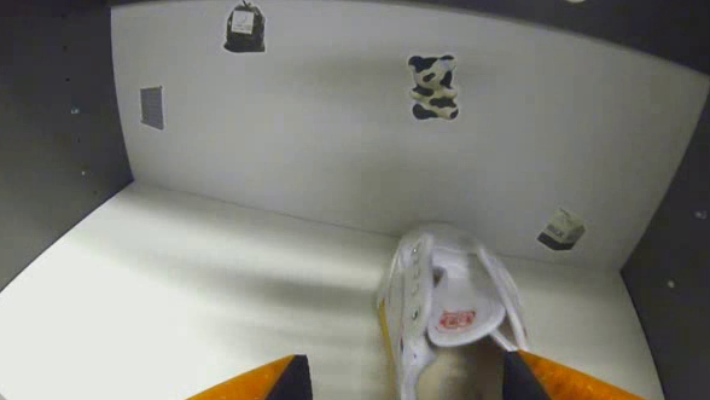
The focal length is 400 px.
the surface at (592, 133) or the surface at (150, 129) nearer to camera
Answer:
The surface at (592, 133).
The surface at (390, 143) and the surface at (560, 10): which one is nearer to the camera?
Answer:
The surface at (560, 10).
In terms of depth, which comes first from the camera: the surface at (709, 309) or the surface at (611, 67)?
Answer:
The surface at (709, 309).
Where along the depth axis is the surface at (673, 335), counting from the camera?
Answer:
177 millimeters.
I want to know how far the surface at (592, 133) is from the surface at (560, 10).
Answer:
97 millimeters.
